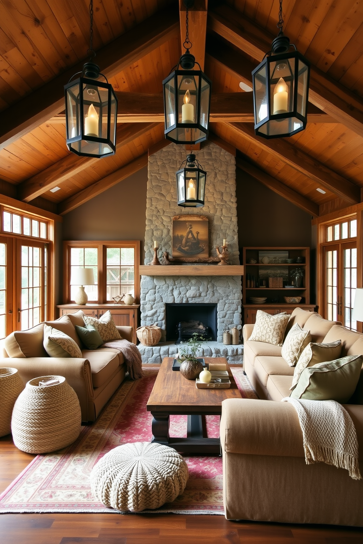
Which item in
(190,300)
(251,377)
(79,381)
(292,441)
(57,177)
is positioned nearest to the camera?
(292,441)

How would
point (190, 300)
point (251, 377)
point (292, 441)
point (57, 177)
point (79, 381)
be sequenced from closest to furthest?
point (292, 441) < point (79, 381) < point (251, 377) < point (57, 177) < point (190, 300)

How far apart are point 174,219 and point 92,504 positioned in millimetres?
4919

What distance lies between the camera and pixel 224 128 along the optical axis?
598 cm

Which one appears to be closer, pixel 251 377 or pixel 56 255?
pixel 251 377

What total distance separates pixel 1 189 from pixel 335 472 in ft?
16.4

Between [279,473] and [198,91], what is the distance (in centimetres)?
212

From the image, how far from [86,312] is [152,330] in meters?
1.36

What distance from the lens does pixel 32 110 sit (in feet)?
11.2

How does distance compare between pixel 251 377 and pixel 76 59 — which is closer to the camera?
pixel 76 59

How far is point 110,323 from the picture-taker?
482cm

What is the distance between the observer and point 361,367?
2174mm

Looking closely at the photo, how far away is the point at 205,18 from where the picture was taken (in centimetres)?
307

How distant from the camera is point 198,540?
1875mm

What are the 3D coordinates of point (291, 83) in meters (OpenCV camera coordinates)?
(0.49, -0.84, 1.54)

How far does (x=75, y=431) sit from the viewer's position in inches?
114

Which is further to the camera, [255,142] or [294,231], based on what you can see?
[294,231]

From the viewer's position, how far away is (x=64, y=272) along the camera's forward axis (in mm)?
6898

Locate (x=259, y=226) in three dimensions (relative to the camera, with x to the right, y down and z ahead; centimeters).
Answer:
(157, -92, 691)

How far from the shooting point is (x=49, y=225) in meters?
6.53

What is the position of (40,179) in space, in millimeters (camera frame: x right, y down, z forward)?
(-2145, -1405, 5238)

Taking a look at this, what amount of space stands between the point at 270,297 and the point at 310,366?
4331mm

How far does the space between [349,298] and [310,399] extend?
3901 mm
